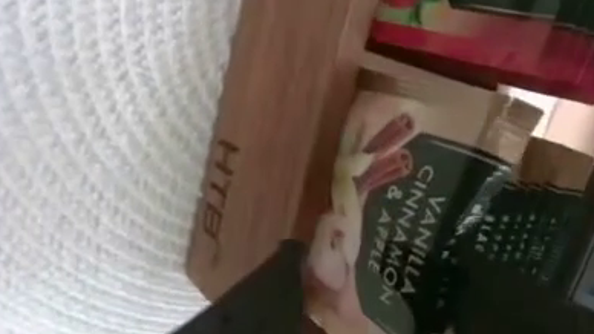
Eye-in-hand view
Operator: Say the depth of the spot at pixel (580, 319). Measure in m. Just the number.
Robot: 0.067
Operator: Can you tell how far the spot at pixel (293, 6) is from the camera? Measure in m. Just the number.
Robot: 0.135
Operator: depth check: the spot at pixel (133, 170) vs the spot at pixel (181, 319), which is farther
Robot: spot at pixel (181, 319)
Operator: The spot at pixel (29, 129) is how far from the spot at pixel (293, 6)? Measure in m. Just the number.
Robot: 0.072
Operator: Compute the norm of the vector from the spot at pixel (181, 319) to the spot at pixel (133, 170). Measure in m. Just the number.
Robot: 0.054
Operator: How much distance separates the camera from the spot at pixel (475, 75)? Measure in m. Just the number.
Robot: 0.120
